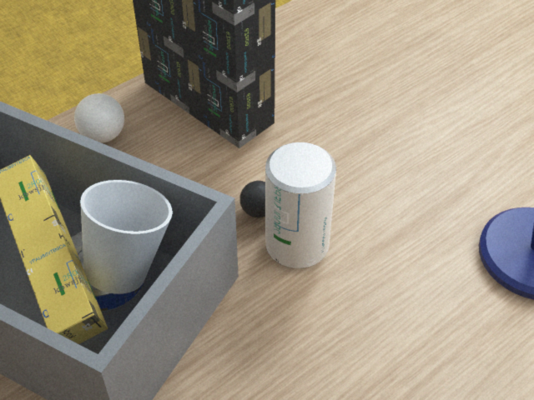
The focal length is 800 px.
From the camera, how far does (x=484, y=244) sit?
81.1 cm

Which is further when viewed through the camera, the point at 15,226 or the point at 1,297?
the point at 1,297

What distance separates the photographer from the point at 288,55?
3.413 ft

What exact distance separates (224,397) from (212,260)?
123mm

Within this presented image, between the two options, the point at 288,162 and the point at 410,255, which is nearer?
the point at 288,162

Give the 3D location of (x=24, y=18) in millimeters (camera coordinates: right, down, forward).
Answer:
(-663, -496, 2178)

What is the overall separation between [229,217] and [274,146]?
0.227 metres

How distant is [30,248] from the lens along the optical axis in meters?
0.715

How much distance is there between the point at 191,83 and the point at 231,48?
11.3 cm

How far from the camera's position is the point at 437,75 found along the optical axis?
101.3 cm

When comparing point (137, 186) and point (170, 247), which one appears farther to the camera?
point (170, 247)

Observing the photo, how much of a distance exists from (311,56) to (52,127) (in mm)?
393

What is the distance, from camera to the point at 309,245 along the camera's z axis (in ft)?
2.562

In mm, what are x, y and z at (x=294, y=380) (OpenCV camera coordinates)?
(26, 165, 728)

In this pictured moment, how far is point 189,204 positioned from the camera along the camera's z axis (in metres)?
0.737

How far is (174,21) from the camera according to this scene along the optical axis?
0.871 meters

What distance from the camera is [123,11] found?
86.62 inches
